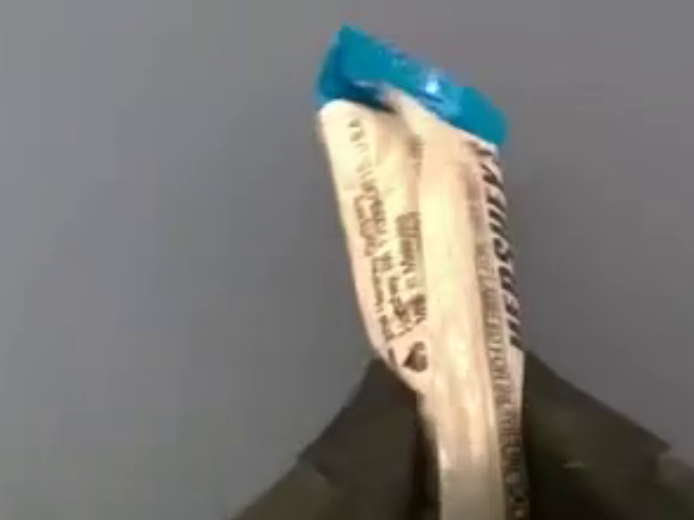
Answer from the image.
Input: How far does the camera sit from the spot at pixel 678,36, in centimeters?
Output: Approx. 12.3 cm.
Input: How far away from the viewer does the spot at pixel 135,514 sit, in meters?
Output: Approx. 0.110 m.
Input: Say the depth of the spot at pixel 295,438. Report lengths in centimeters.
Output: Approx. 11.0 cm.
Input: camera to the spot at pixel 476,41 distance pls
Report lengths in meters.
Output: Approx. 0.128 m.
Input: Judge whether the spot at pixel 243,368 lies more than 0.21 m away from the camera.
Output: Nope.
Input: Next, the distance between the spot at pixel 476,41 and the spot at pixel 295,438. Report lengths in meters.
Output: Approx. 0.071 m.
